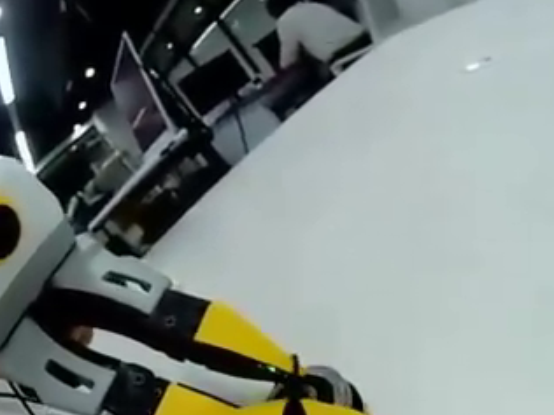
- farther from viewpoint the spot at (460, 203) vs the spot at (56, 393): The spot at (460, 203)
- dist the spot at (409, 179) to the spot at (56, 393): 10.0 inches
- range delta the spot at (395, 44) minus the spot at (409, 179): 22.4 inches
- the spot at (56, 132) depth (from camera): 159.2 inches
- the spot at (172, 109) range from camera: 26.6 inches
